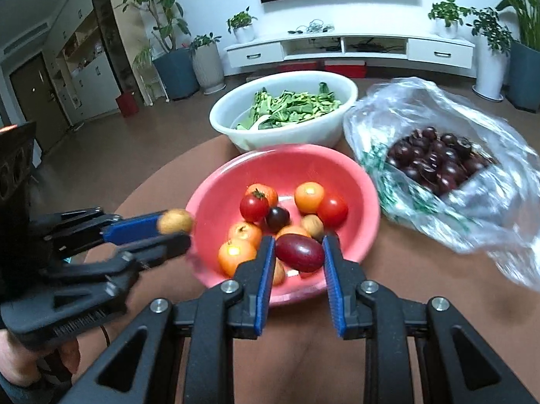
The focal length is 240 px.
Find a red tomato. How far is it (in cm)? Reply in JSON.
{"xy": [332, 211], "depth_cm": 24.0}
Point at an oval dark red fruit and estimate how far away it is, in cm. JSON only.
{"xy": [302, 253], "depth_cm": 11.1}
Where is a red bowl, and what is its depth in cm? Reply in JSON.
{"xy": [287, 166], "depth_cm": 29.7}
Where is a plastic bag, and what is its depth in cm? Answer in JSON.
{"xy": [472, 220], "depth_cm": 17.5}
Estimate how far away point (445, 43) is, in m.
1.245
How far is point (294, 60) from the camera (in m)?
1.892
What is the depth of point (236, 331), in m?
0.065
